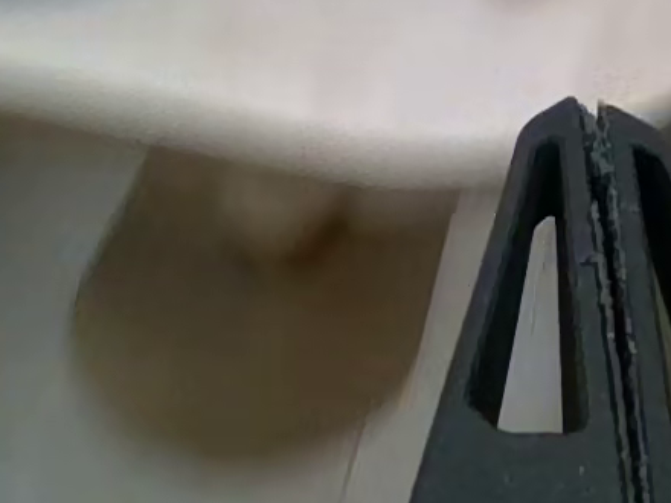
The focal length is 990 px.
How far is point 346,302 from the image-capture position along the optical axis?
45.38 inches

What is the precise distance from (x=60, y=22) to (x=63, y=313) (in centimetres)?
81.9

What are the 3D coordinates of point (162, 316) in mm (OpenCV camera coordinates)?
(-187, 70, 1138)

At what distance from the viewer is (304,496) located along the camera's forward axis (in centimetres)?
101.7

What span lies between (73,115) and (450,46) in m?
0.133

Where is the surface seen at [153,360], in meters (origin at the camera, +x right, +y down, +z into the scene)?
(-0.190, 0.115, 1.104)

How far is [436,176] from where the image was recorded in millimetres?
324

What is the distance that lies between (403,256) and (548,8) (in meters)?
0.826

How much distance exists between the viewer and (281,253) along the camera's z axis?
1.189 m

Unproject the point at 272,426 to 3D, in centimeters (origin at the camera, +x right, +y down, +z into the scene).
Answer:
(-6.2, 18.1, 106.0)

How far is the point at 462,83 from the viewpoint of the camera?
0.345 m

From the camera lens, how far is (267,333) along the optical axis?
3.695 ft

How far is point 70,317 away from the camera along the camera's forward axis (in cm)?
113.7

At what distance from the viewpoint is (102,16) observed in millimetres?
362

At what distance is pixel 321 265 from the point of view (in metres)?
1.181
